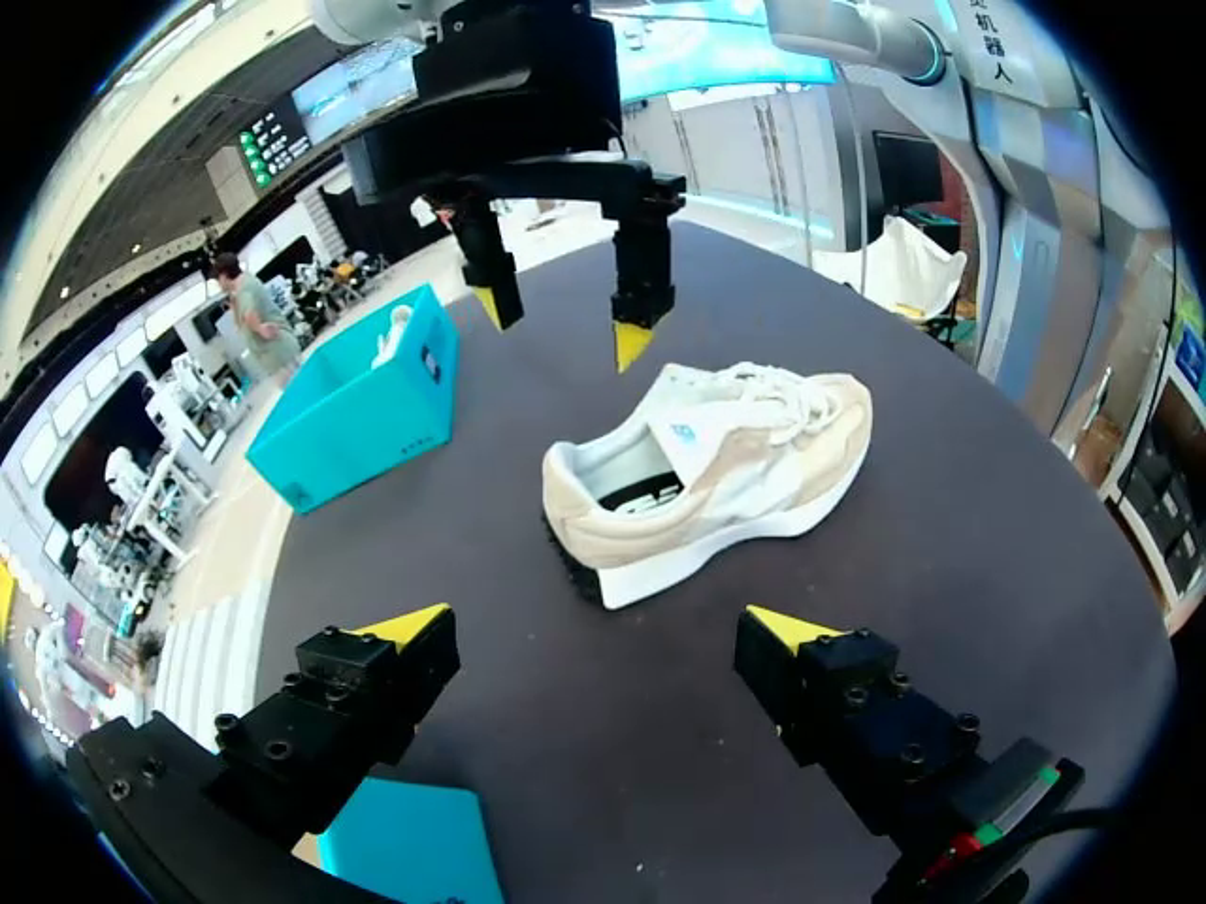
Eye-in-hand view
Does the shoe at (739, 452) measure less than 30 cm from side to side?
Yes.
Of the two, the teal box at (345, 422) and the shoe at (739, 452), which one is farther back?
The teal box.
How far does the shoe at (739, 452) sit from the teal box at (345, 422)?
0.452 m.
